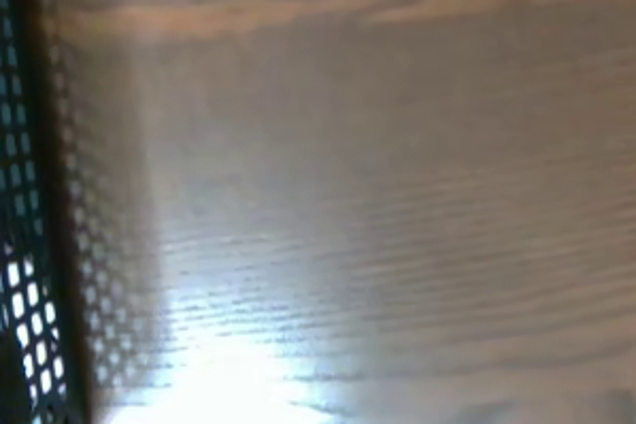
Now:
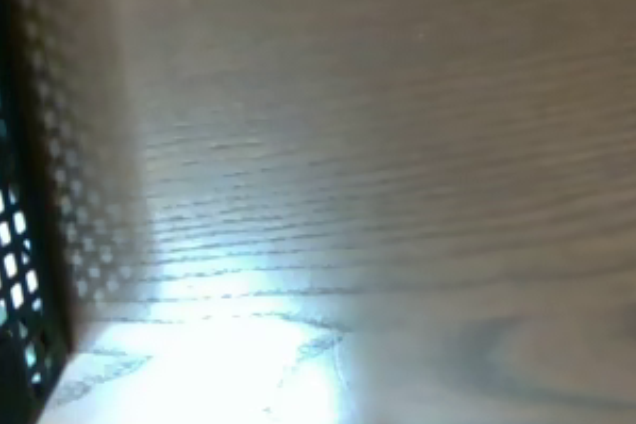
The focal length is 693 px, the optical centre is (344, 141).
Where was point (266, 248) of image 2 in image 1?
[274, 336]
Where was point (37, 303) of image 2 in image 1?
[62, 388]
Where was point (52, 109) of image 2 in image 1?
[81, 207]
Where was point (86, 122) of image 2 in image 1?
[112, 218]
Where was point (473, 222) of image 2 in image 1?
[465, 312]
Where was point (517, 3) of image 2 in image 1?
[501, 113]
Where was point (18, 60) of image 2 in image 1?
[54, 163]
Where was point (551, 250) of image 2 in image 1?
[538, 338]
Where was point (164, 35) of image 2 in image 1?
[185, 141]
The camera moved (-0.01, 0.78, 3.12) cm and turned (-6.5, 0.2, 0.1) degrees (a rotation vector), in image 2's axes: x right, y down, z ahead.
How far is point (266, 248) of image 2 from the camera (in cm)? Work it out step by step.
In image 1: (274, 336)
Lens distortion: small
Corrected for the turn = (274, 336) rotated by (6.5, -0.2, -0.1) degrees = (274, 254)
Disparity in x = 274 − 266 = 8 px, too small to triangulate
Depth by eye ≈ 29.6 cm
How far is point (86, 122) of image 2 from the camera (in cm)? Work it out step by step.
In image 1: (112, 218)
Lens distortion: small
Corrected for the turn = (112, 218) rotated by (6.5, -0.2, -0.1) degrees = (111, 140)
Disparity in x = 111 − 86 = 25 px
Pixels from centre = 111 − 344 = -233 px
Depth = (focal length × move right − pixels from centre × move ahead) ÷ disparity = (693 × (-0.01) − (-233) × 3.12) ÷ 25 = (-6.93 − (-726.96)) ÷ 25 = 720.03 ÷ 25 = 28.8 cm
